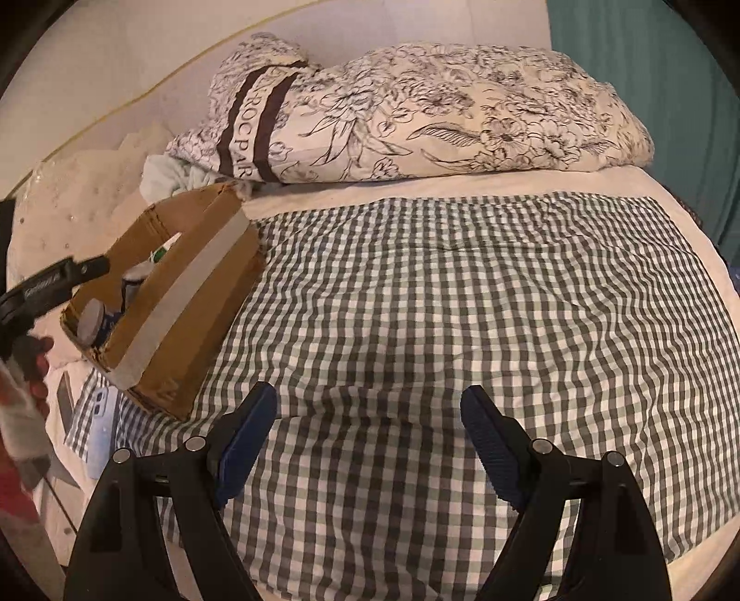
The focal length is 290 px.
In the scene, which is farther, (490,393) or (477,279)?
(477,279)

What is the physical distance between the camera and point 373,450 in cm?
22.1

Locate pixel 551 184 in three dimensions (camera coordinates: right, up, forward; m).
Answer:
(0.342, 0.238, 0.422)

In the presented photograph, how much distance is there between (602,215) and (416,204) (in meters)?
0.318

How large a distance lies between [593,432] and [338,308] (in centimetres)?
30.0

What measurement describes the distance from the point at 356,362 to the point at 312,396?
56mm

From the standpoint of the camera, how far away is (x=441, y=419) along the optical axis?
0.226 metres

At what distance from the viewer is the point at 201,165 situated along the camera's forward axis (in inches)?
20.77

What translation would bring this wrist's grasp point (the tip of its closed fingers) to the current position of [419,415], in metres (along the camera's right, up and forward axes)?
(0.041, -0.054, 0.104)

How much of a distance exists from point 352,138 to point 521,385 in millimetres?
468

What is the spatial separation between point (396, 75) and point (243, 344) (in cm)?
59.7

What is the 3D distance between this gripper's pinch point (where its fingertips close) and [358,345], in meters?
0.166

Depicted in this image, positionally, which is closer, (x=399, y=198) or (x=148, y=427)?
(x=148, y=427)

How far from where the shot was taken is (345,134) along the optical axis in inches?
17.47

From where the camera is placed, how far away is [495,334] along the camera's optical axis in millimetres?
268

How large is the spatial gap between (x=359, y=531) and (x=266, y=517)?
0.086m

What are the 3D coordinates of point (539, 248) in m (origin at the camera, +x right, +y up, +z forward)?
(0.225, 0.084, 0.327)

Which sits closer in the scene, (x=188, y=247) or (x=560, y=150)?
(x=188, y=247)

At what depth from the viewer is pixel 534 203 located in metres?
0.380

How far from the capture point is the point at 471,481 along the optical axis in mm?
189

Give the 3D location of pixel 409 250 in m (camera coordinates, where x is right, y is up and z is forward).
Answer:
(0.053, 0.082, 0.381)

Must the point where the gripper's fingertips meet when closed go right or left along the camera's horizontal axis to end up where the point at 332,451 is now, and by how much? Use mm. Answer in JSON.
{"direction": "left", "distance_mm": 34}

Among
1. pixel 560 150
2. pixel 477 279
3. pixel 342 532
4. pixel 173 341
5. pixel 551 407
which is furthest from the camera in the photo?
pixel 560 150

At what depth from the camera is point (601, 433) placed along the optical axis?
0.176 meters

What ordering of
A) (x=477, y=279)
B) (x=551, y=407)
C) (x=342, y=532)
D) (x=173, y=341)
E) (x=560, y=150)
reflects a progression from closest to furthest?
(x=342, y=532)
(x=551, y=407)
(x=173, y=341)
(x=477, y=279)
(x=560, y=150)

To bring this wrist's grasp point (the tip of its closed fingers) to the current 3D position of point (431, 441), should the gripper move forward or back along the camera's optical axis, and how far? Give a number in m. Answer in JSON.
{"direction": "forward", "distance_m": 0.089}

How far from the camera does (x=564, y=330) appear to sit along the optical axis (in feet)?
0.817
